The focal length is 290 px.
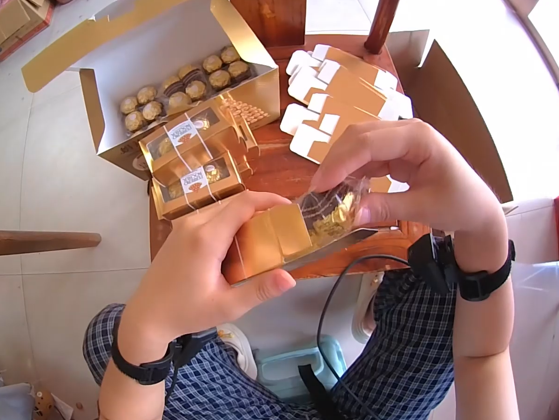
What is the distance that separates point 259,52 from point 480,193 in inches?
10.37

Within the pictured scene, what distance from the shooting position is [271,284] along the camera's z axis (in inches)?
6.64

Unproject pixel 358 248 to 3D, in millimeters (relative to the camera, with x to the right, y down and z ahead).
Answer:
(114, 54, 399)

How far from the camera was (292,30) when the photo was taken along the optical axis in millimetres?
410

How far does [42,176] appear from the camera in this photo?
0.85 m

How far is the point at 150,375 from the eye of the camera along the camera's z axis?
0.647 feet

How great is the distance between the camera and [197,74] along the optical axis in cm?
40.5

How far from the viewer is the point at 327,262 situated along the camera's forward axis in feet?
1.30

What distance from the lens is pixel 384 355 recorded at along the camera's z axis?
36.8cm

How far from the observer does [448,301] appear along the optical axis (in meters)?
0.31

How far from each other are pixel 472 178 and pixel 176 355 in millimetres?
289

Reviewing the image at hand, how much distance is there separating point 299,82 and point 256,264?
1.082 ft

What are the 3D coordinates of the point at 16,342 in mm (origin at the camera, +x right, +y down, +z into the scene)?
(-1094, 582, 736)

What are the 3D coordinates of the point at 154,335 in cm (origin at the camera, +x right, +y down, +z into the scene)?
(-8.4, 8.9, 17.3)

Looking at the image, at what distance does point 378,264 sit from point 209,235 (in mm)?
298

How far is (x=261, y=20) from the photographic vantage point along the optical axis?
0.38m
